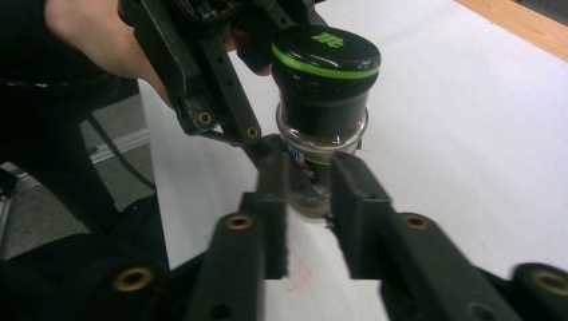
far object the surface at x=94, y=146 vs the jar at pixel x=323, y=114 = The surface at x=94, y=146.
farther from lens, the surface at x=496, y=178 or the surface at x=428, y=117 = The surface at x=428, y=117.
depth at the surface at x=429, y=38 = 16.1 inches.
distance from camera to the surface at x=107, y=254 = 13.3 inches.
